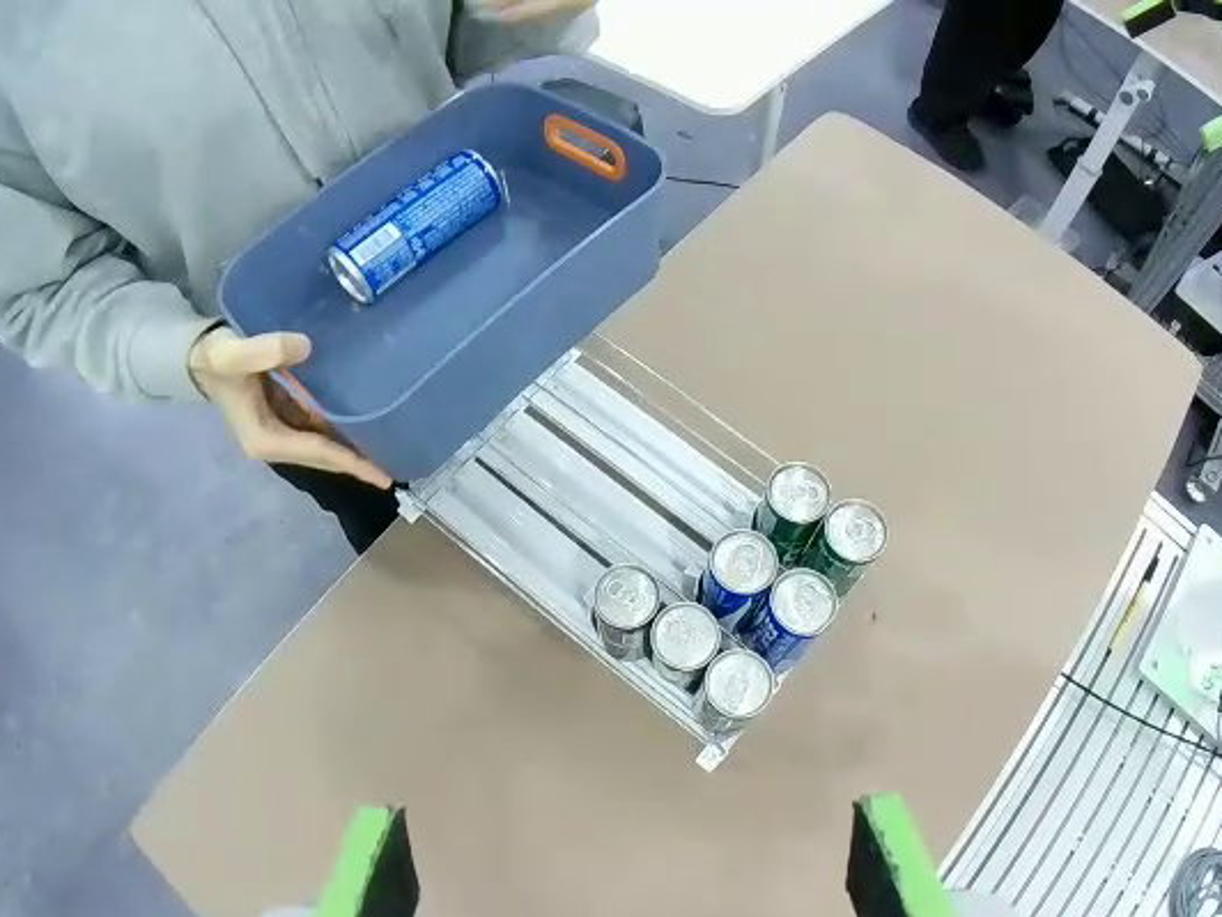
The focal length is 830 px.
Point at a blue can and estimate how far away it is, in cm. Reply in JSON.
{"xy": [458, 194], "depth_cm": 55.5}
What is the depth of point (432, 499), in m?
0.773
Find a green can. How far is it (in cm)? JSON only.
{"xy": [795, 499], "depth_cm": 62.9}
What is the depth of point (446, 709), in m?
0.716
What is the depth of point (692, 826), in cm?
68.6
